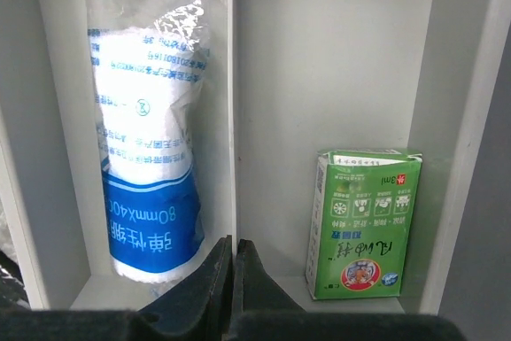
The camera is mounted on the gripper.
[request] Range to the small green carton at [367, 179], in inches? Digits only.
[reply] 5.3
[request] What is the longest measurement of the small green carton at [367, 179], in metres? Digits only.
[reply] 0.058
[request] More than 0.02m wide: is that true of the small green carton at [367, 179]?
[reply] yes
